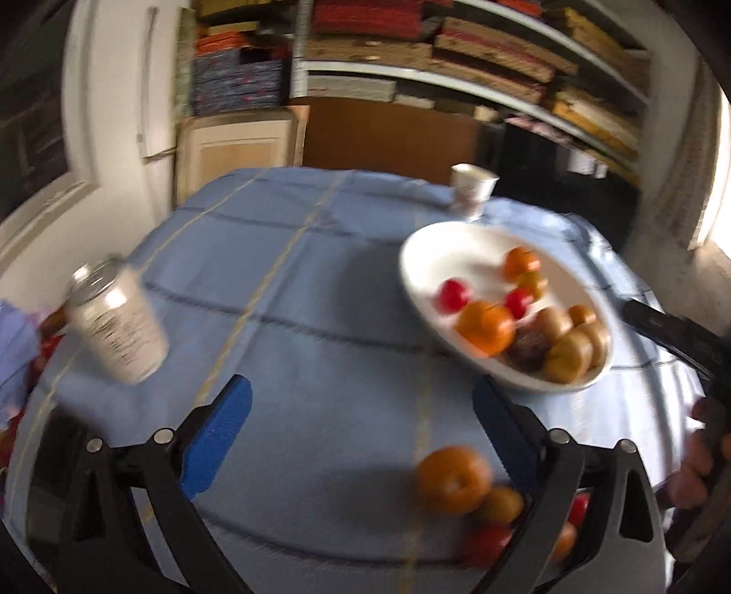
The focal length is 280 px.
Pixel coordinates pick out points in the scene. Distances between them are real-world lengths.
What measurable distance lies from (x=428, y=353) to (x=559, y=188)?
129.3cm

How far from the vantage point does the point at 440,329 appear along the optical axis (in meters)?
0.199

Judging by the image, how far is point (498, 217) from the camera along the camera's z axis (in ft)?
1.558

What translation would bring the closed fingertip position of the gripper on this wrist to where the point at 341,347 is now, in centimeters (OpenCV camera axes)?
(-1.6, 0.2, 9.3)

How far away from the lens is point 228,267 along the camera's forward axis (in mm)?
281

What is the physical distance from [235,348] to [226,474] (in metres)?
0.102

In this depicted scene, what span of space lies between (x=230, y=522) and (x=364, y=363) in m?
0.152

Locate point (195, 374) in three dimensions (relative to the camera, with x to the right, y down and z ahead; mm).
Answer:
(-128, 57, 185)

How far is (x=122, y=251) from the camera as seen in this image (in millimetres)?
915

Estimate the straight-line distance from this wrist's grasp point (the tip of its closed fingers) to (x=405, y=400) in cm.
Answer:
7.9

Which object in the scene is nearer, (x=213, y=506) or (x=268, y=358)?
(x=213, y=506)

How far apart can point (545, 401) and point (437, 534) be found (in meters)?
0.147

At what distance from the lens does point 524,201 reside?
1076 mm

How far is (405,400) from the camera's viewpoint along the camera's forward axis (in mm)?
193

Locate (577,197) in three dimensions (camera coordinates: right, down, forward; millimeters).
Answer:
(1051, -506, 995)

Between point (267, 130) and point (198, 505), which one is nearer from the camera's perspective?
point (198, 505)

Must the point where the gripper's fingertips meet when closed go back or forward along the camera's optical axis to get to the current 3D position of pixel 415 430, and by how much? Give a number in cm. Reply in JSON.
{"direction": "forward", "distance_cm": 4.5}

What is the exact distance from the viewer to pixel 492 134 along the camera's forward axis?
998mm

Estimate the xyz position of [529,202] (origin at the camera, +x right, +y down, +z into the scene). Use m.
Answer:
(0.776, -0.457, 1.070)

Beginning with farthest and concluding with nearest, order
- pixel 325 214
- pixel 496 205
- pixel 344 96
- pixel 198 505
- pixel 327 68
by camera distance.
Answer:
pixel 344 96 → pixel 327 68 → pixel 496 205 → pixel 325 214 → pixel 198 505

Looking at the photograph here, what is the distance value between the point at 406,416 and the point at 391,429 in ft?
0.049

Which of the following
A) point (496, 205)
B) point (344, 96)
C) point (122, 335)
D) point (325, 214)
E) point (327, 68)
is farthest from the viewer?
point (344, 96)

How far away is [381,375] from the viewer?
20.7 cm

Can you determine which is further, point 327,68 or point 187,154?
point 187,154

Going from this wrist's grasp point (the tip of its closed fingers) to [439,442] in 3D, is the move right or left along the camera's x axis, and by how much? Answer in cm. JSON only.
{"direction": "right", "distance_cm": 5.3}

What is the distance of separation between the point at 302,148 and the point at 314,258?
1056 millimetres

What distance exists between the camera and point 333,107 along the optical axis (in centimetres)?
101.6
